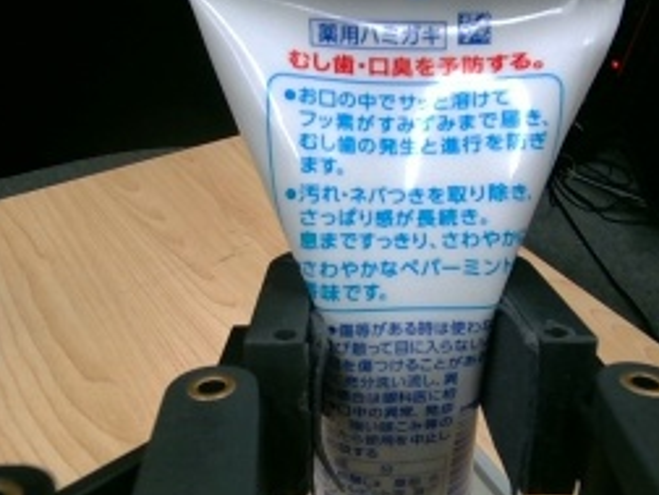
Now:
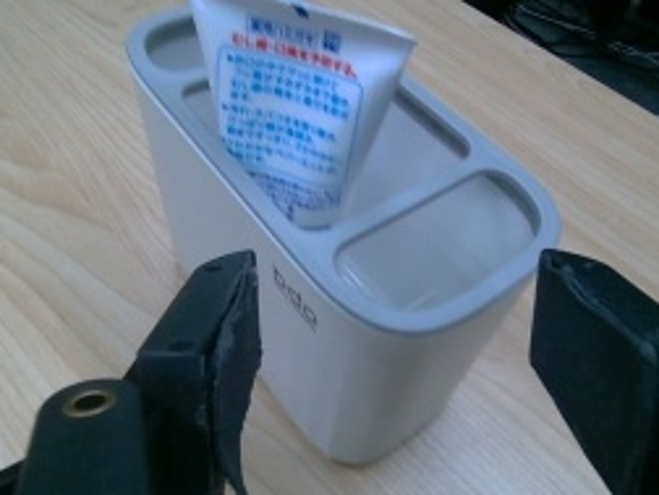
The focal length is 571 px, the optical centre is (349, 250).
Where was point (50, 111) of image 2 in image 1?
[150, 377]
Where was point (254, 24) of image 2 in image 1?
moved
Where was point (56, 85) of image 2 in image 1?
[156, 346]
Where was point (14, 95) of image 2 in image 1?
[119, 357]
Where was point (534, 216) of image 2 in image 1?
out of view
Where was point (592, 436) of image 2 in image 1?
on the gripper
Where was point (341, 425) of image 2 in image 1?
out of view
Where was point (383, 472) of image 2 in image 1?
out of view
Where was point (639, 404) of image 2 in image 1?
on the gripper
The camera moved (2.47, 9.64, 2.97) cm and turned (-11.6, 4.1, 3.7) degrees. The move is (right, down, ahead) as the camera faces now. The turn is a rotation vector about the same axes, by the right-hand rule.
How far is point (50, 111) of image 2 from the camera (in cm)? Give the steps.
In image 1: (150, 377)
Lens distortion: small
Corrected for the turn = (150, 377) rotated by (11.6, -4.1, -3.7) degrees = (114, 275)
Parallax in y = 275 - 111 = 164 px
Pixels from centre = 275 - 250 = 25 px
Depth = (focal length * move down - pixels from centre * move ahead) / parallax = (571 * 9.64 - 25 * 2.97) / 164 = (5504.44 - 74.25) / 164 = 5430.19 / 164 = 33.1 cm
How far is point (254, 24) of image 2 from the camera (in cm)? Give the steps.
In image 1: it moved, so can't triangulate
Depth ~ 14.3 cm
